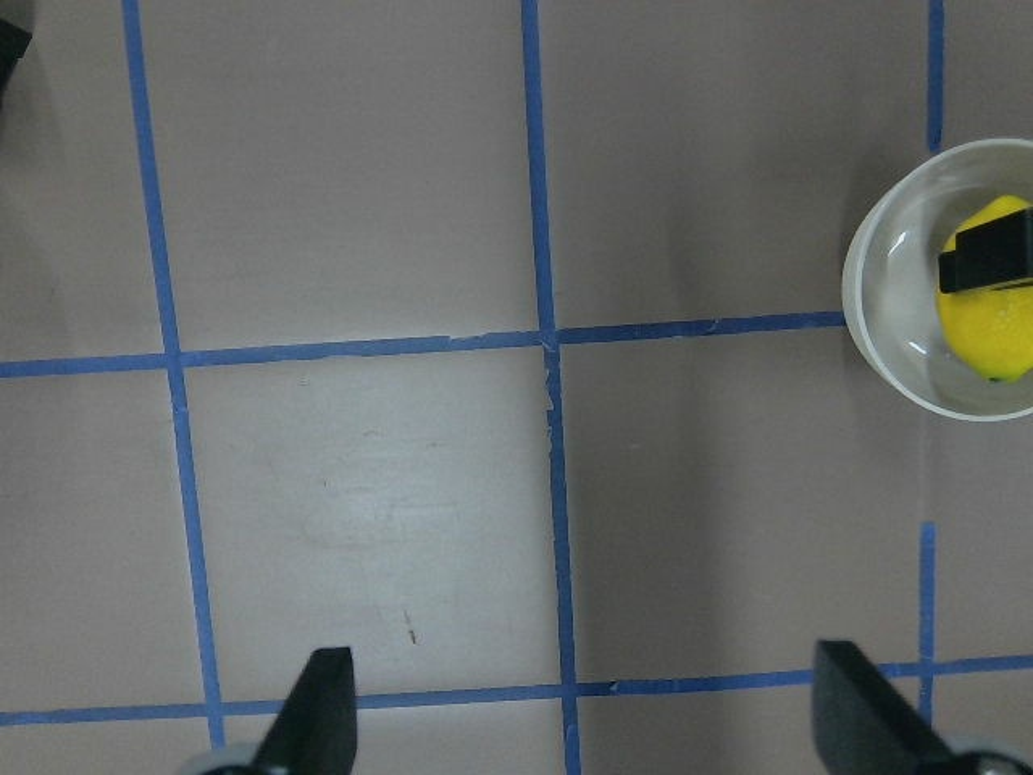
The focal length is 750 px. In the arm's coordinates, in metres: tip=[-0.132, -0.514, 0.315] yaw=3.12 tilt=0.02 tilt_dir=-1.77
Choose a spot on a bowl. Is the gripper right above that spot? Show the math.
Bowl: at (891, 278)
Spot straight below the gripper: (542, 434)
Gap right in the image: about 0.221 m
Gap up in the image: about 0.094 m
Image right, in the arm's axes = (cos(yaw), sin(yaw)) = (cos(3.12), sin(3.12)) = (-1.000, 0.022)
Image up, in the arm's axes = (-sin(yaw), cos(yaw)) = (-0.022, -1.000)
Move = gap right * image right + gap up * image up = 0.221 * (-1.000, 0.022) + 0.094 * (-0.022, -1.000) = (-0.223, -0.089) m
New position = tip + move = (-0.132, -0.514) + (-0.223, -0.089) = (-0.355, -0.603) m
Length of the move = sqrt((-0.223)^2 + (-0.089)^2) = 0.240 m
Lined up (within 0.02 m)? 0.240 >= 0.02, so no
